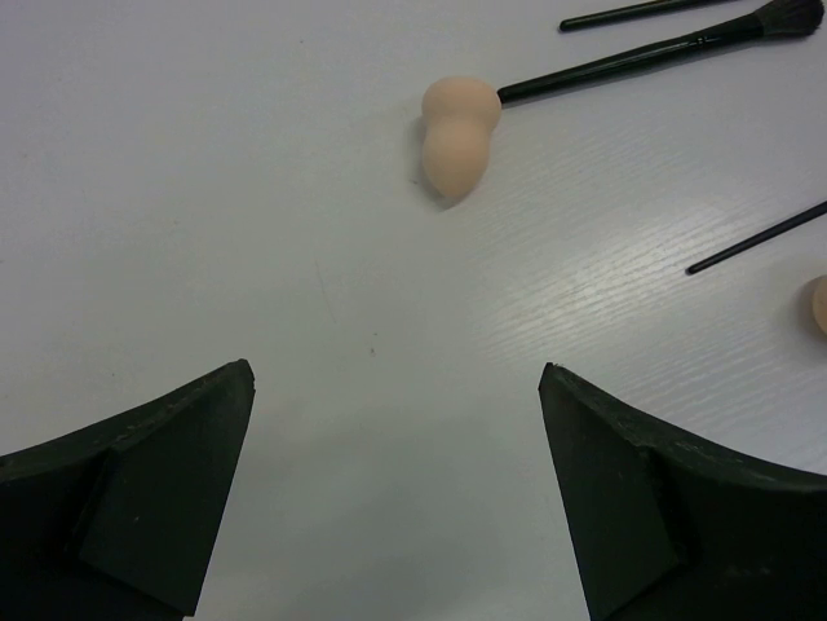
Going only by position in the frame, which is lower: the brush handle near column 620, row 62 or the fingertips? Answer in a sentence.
In the frame, the fingertips appear lower than the brush handle near column 620, row 62.
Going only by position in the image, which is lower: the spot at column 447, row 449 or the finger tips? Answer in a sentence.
In the image, the spot at column 447, row 449 appears lower than the finger tips.
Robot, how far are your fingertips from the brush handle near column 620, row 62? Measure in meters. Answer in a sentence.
The Euclidean distance from the gripper fingertips to the brush handle near column 620, row 62 is 0.221m.
